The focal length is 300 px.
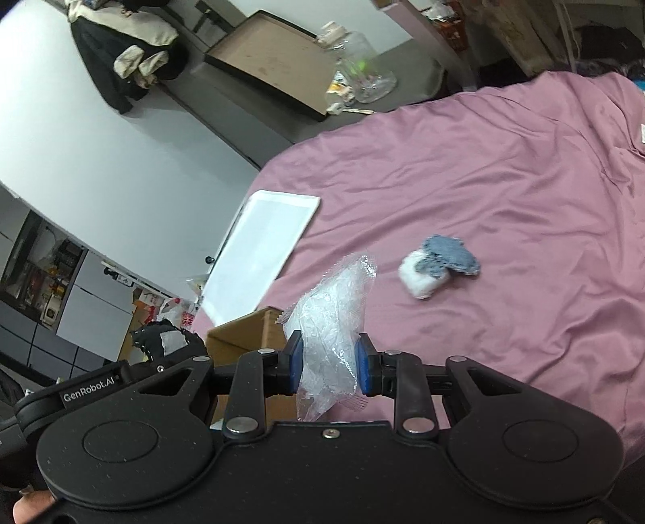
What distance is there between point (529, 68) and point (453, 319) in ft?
2.37

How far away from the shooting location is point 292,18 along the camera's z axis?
79.7cm

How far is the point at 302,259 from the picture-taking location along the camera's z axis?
1.586 ft

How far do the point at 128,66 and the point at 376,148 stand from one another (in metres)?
1.17

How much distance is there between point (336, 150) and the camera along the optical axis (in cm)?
57.5

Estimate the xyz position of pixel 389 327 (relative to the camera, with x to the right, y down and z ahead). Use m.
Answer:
(0.063, 0.067, 0.321)

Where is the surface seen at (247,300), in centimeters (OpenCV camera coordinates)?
(-15.1, 6.2, 52.8)

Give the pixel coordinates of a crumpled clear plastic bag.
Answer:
[335, 315]

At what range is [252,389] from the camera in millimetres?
72

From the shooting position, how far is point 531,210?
0.27 metres

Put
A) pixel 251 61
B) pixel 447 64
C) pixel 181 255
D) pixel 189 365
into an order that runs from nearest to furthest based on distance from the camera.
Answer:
pixel 189 365
pixel 447 64
pixel 251 61
pixel 181 255

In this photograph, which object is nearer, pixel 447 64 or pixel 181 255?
pixel 447 64

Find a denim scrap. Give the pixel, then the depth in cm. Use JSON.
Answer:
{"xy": [437, 268], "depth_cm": 27.8}

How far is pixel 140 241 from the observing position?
1.31 meters

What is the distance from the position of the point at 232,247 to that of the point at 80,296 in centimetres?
226.4

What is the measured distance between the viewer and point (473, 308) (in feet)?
0.89

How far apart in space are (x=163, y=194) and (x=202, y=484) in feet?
5.44

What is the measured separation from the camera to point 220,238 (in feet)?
5.42

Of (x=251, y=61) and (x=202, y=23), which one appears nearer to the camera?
(x=251, y=61)
